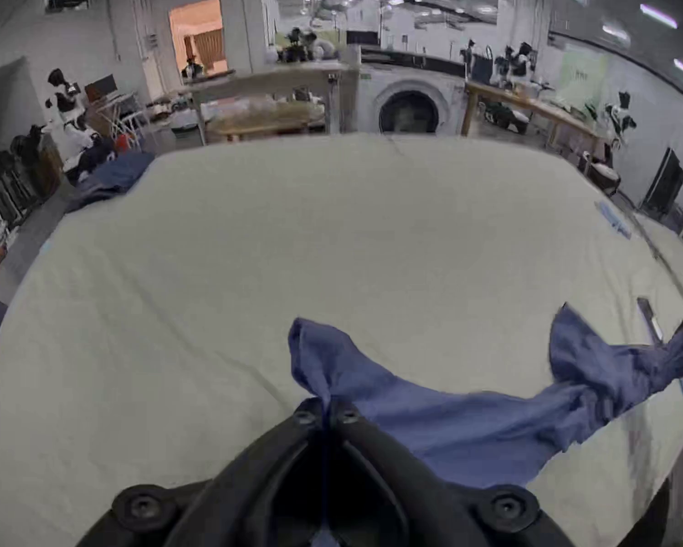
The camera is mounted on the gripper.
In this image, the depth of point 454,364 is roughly 0.28 m.
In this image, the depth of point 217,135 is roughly 1.25 m.
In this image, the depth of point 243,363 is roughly 0.26 m.
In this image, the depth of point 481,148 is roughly 0.78 m.
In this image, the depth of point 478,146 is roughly 0.79 m.
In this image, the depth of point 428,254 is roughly 0.40 m.
